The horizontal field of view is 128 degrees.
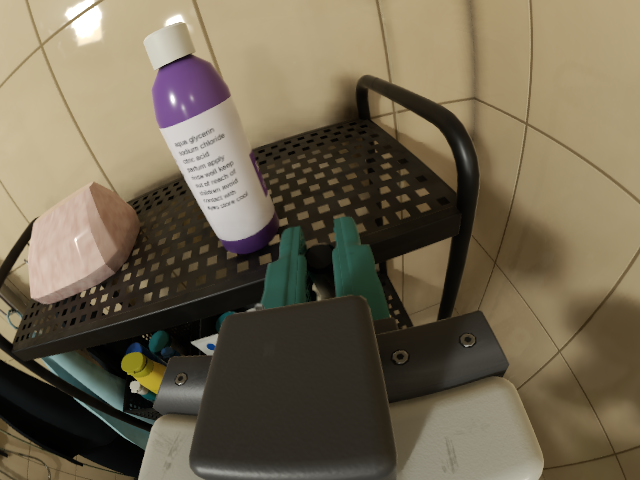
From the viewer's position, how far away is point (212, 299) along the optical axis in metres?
0.21

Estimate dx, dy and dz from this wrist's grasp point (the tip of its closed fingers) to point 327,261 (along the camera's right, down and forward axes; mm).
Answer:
(2, 8, -27)

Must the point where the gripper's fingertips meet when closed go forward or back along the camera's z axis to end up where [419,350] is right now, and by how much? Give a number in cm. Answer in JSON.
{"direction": "back", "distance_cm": 9.4}

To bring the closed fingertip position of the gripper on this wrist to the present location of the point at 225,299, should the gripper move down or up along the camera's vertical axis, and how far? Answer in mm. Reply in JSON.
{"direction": "down", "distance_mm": 46}

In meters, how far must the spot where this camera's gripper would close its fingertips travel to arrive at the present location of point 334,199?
0.12

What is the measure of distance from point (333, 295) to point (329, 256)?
0.105ft

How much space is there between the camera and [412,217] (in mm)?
226

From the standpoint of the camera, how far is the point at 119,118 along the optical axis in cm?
33.6

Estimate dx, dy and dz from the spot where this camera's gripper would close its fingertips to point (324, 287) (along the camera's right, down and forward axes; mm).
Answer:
(1, 22, -14)

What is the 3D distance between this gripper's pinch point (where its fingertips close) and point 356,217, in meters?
0.09

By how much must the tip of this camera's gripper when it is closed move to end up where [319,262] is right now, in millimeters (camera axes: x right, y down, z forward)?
(-2, 9, -27)

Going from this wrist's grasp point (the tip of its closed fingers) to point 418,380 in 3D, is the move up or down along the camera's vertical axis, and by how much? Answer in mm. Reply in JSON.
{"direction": "down", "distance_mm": 30}

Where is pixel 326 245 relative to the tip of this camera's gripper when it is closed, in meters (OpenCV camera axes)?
(0.002, 0.001, -0.023)

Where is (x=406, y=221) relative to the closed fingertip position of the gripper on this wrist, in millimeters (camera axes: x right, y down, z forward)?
(68, -17, 66)

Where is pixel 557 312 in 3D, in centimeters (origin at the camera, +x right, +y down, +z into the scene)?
(42.5, 13.0, 37.8)

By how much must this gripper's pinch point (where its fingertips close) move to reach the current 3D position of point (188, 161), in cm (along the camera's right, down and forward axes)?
(-8.9, -5.4, 1.5)

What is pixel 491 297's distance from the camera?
61.2 cm

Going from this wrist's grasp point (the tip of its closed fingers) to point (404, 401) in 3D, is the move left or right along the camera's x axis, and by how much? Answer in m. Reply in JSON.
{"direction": "right", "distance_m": 0.017}
